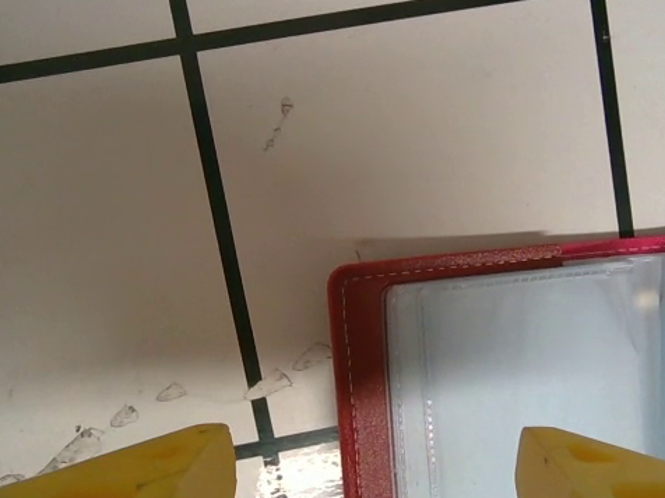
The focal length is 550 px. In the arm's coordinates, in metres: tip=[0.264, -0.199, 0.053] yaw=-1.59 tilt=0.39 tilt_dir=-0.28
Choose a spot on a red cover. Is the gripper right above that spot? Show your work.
Red cover: at (356, 289)
Spot straight below the gripper: (355, 374)
Offset right in the image ~ 0.000 m
Offset up in the image ~ 0.022 m
Image right, in the arm's axes = (cos(yaw), sin(yaw)) = (cos(-1.59), sin(-1.59)) = (-0.019, -1.000)
Image up, in the arm's axes = (-sin(yaw), cos(yaw)) = (1.000, -0.019)
Move = offset right * image right + offset up * image up = 0.000 * (-0.019, -1.000) + 0.022 * (1.000, -0.019) = (0.022, 0.000) m
Target = tip + move = (0.264, -0.199) + (0.022, 0.000) = (0.286, -0.199) m
Length of the move = sqrt(0.022**2 + 0.000**2) = 0.022 m
Lined up (within 0.02 m)? 0.022 >= 0.02, so no
